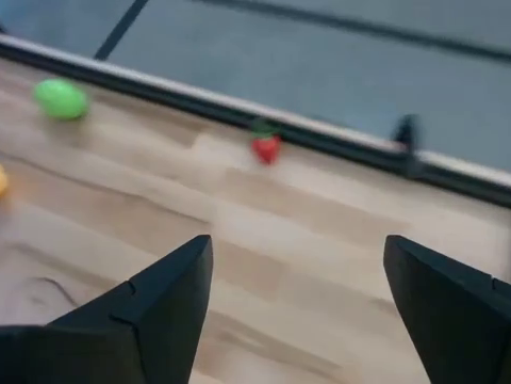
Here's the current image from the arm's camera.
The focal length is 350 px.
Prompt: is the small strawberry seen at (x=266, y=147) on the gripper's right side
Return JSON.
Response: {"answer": false}

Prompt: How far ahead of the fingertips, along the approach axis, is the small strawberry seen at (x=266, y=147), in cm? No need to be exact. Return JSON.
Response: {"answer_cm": 30}

